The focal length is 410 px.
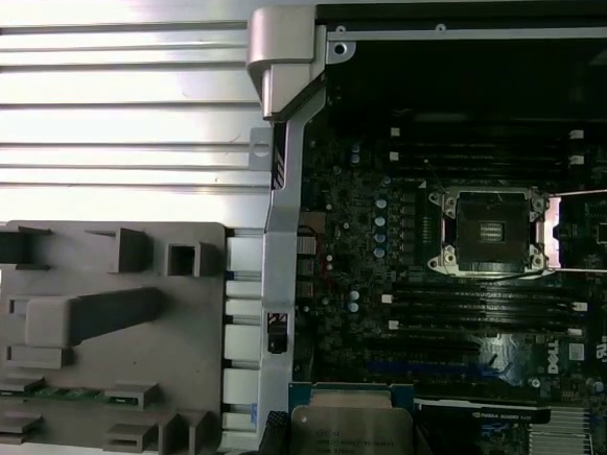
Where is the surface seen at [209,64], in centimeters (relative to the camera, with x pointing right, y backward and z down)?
(-8.9, -39.4, -15.5)

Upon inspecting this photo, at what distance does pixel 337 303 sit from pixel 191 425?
6.14 inches

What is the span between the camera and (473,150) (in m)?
0.348

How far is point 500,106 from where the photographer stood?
317 millimetres

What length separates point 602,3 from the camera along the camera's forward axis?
20.3 centimetres

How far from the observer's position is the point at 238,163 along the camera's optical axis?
38.2 cm

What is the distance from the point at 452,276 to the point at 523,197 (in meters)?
0.087

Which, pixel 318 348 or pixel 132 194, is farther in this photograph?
pixel 132 194

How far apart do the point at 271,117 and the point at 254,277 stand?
0.186m

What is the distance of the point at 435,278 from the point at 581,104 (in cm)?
16.6

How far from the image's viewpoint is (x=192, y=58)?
395 mm

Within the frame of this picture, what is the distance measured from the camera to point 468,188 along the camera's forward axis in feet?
1.133

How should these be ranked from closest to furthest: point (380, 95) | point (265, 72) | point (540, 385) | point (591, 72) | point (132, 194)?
point (265, 72)
point (591, 72)
point (380, 95)
point (540, 385)
point (132, 194)

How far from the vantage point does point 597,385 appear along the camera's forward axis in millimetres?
323

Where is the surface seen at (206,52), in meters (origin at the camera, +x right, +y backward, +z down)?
(-0.092, -0.395, -0.166)

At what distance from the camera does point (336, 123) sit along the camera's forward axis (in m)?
0.357

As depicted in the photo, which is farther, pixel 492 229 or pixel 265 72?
pixel 492 229
